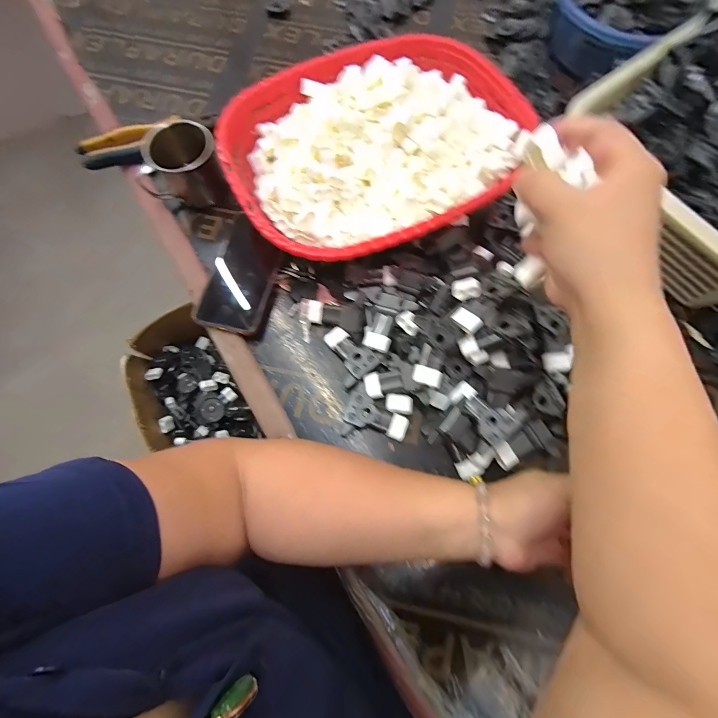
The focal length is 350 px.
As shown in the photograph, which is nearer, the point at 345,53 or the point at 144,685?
the point at 144,685

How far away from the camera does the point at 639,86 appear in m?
0.389

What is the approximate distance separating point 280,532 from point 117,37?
768 millimetres

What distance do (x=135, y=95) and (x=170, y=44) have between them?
0.355 feet

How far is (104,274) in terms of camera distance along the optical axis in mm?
1182

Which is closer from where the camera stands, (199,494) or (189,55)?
(199,494)

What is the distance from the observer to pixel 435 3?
23.50 inches

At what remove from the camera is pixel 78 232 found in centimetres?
109.3

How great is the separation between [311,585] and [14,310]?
1.423m

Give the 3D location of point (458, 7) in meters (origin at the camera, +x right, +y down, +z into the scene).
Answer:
(0.176, -0.619, 0.611)

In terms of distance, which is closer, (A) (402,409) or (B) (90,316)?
(A) (402,409)

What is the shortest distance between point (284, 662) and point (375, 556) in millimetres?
97

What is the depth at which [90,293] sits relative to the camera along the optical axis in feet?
3.922

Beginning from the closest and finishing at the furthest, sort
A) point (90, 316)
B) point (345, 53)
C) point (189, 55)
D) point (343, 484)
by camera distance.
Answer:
point (343, 484) → point (345, 53) → point (189, 55) → point (90, 316)

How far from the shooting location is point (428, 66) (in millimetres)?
447

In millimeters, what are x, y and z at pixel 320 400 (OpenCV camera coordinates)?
(-43, 47, 388)

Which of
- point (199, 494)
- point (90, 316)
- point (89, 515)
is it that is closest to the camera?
point (89, 515)

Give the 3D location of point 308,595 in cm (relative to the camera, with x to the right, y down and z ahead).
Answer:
(-4.6, 21.8, 31.9)

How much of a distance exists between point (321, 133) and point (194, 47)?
392 millimetres

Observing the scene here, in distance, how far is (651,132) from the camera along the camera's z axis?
0.379 metres

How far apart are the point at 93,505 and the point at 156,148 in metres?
0.408

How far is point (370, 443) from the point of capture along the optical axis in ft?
1.256

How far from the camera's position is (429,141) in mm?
410
